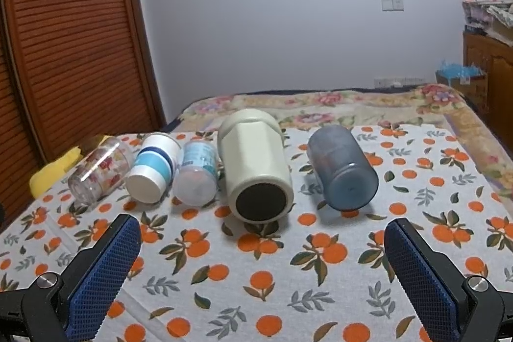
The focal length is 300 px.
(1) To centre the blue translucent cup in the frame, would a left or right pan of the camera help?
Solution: Right
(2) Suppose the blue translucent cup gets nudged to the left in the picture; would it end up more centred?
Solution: Yes
